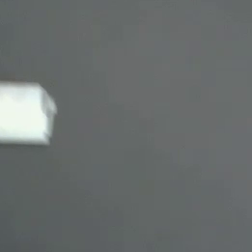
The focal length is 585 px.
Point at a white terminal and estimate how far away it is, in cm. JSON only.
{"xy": [17, 114], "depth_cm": 25.9}
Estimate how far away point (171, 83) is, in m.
0.28
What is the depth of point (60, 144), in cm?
27.1
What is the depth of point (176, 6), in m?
0.28
